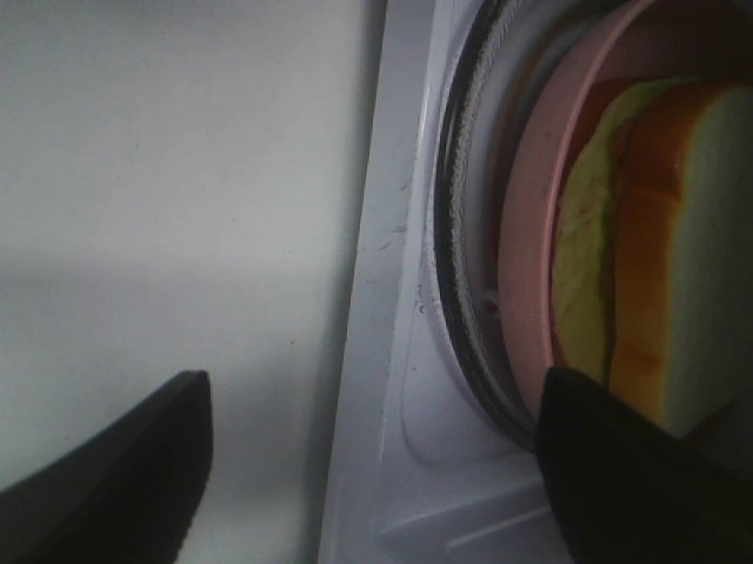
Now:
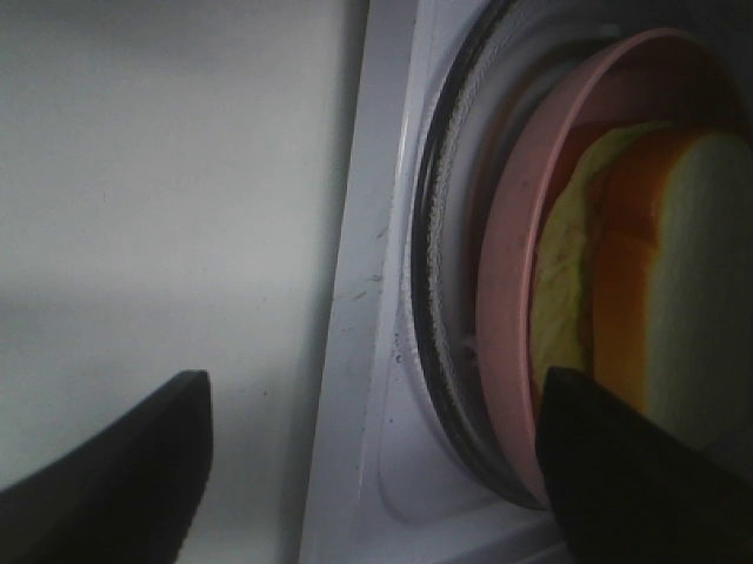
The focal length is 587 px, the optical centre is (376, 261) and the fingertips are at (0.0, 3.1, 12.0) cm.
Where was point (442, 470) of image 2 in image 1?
[465, 418]
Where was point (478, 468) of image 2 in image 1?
[499, 417]
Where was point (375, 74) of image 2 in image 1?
[398, 29]
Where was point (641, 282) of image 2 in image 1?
[665, 235]
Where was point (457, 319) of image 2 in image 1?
[479, 271]
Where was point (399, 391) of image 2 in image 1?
[422, 341]
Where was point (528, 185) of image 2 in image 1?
[552, 136]
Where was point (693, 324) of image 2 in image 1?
[716, 279]
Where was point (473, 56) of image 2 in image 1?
[497, 8]
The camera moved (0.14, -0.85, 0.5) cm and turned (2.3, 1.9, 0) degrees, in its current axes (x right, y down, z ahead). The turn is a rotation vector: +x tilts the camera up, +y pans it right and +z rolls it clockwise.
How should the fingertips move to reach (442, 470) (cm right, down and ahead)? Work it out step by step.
Same point in image 1: (465, 418)
Lens distortion: small
Without the rotation = (465, 418) rotated by (-2.3, -1.9, 0) degrees = (446, 443)
Shift in y = 443 − 470 = -27 px
Pixels from centre = 443 − 261 = 182 px
Depth = (focal length × move down − pixels from centre × move ahead) / shift = (587 × (-0.85) − 182 × 0.5) / (-27) = (-498.95 − 91) / (-27) = -589.95 / (-27) = 21.9 cm
Right of the camera = (x − centre x) × depth / focal length = (442 − 376) × 21.9 / 587 = 2.5 cm
Down from the camera = (y − centre y) × depth / focal length = (470 − 261) × 21.9 / 587 = 7.8 cm
From the fingertips = (right, down, depth) − fingertips = (2.5, 7.8, 21.9) − (0.0, 3.1, 12.0) = (2.5, 4.7, 9.9) cm
Between the fingers? no
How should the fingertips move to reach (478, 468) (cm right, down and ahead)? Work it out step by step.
Same point in image 1: (499, 417)
Lens distortion: small
Without the rotation = (499, 417) rotated by (-2.3, -1.9, 0) degrees = (480, 441)
Shift in y = 441 − 468 = -27 px
Pixels from centre = 441 − 261 = 180 px
Depth = (focal length × move down − pixels from centre × move ahead) / shift = (587 × (-0.85) − 180 × 0.5) / (-27) = (-498.95 − 90) / (-27) = -588.95 / (-27) = 21.8 cm
Right of the camera = (x − centre x) × depth / focal length = (478 − 376) × 21.8 / 587 = 3.8 cm
Down from the camera = (y − centre y) × depth / focal length = (468 − 261) × 21.8 / 587 = 7.7 cm
From the fingertips = (right, down, depth) − fingertips = (3.8, 7.7, 21.8) − (0.0, 3.1, 12.0) = (3.8, 4.6, 9.8) cm
Between the fingers? no
